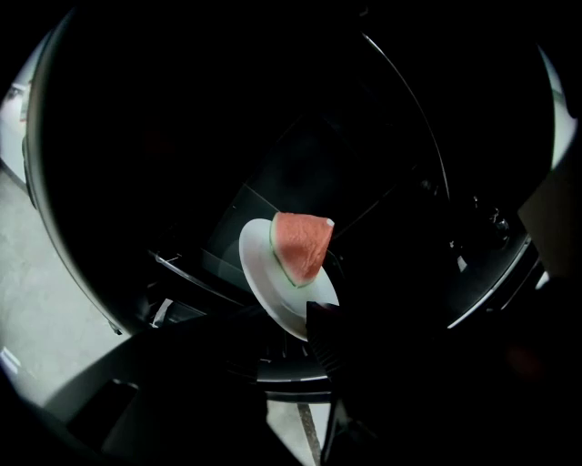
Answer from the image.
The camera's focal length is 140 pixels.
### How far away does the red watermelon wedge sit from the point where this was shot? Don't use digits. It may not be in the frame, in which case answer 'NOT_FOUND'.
fourteen centimetres

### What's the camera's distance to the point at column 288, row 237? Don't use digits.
fourteen centimetres

